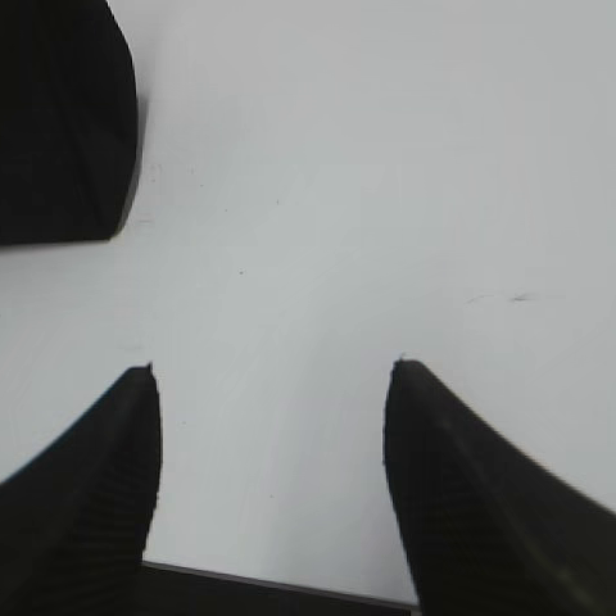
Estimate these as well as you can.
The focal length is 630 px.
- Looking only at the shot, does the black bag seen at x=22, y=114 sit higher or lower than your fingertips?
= higher
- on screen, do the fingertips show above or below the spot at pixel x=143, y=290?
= below
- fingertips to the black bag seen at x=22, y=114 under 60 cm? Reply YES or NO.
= YES
